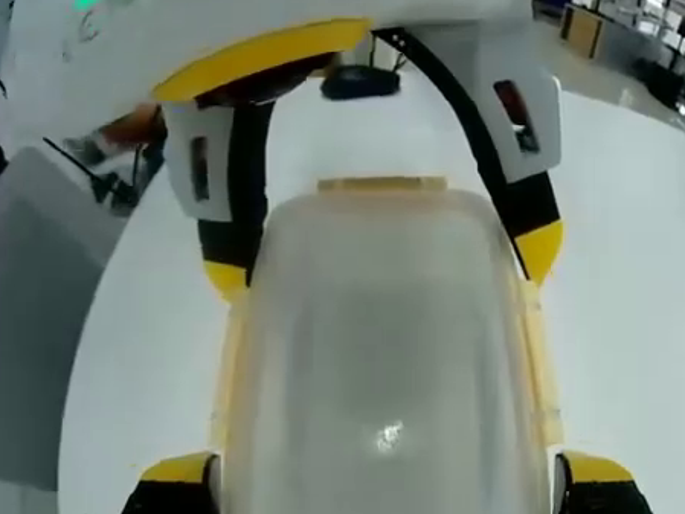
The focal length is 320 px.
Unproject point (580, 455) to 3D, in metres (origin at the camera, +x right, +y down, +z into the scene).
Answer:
(0.077, 0.063, 0.069)

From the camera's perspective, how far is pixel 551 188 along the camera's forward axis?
94mm

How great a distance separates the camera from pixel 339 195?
0.678ft

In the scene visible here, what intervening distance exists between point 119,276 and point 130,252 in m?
0.027

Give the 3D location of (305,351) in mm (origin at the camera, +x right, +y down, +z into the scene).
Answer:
(-20, 48, 161)

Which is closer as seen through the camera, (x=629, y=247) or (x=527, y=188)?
(x=527, y=188)

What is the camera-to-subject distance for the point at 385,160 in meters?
0.284

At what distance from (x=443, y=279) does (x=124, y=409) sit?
235 millimetres

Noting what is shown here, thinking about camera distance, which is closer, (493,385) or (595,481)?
(595,481)

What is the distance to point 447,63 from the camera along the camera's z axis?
7.3 centimetres

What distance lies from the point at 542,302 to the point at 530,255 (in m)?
0.089

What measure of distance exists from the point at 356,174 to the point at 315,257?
0.374ft

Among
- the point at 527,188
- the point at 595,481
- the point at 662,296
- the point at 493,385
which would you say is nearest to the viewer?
the point at 595,481

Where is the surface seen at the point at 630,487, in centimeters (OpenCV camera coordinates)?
(7.8, 6.1, 4.4)

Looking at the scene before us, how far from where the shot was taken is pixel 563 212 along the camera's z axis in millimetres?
224

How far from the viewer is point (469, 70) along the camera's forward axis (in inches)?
2.86

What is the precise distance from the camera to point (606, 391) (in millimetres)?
136

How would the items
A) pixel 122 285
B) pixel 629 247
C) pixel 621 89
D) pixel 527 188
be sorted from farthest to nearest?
pixel 621 89 → pixel 122 285 → pixel 629 247 → pixel 527 188

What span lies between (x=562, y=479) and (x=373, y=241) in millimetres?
155

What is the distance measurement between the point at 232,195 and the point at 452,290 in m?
0.119

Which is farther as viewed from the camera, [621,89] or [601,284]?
[621,89]

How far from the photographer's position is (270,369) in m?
0.157

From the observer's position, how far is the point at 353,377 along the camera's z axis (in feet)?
0.493
